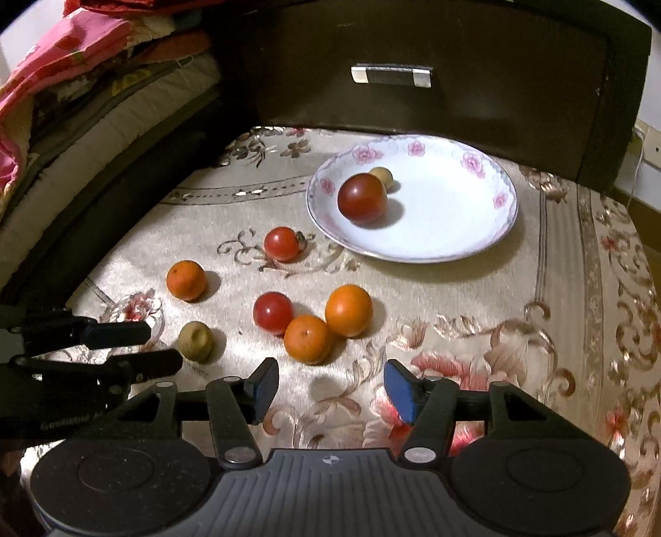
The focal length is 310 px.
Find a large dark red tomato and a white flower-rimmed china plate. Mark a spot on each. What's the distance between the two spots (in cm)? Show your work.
Large dark red tomato: pixel (361, 196), depth ≈ 22.8 cm
White flower-rimmed china plate: pixel (453, 204), depth ≈ 25.0 cm
Difference across the image ≈ 8.5 cm
Depth difference = 25.0 - 22.8 = 2.2 cm
Distance = sqrt(difference across the image^2 + depth difference^2) = sqrt(8.5^2 + 2.2^2) = 8.8 cm
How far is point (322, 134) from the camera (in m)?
0.37
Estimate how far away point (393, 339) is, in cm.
19.5
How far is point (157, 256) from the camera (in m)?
0.28
